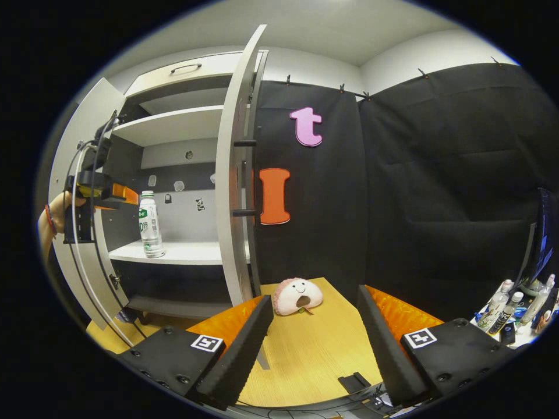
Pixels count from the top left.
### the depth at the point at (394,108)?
about 87.6 cm

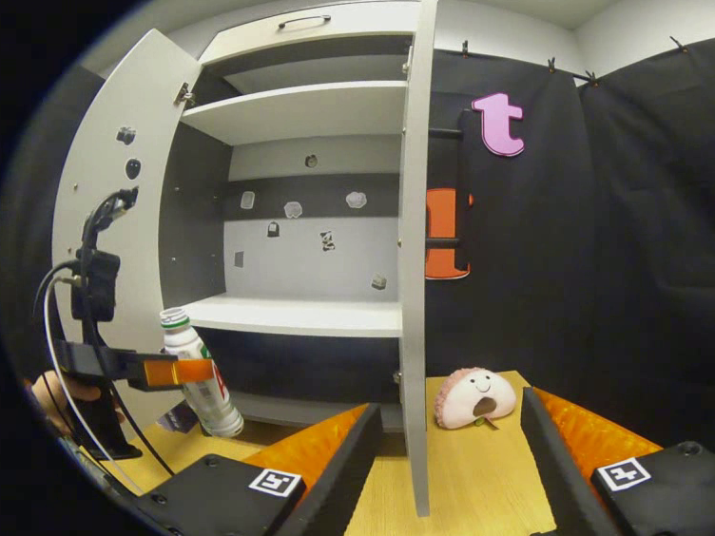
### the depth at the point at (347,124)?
about 69.5 cm

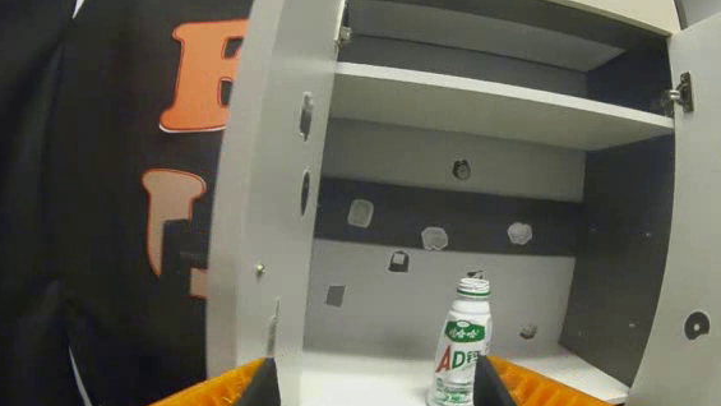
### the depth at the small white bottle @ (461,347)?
about 43.7 cm

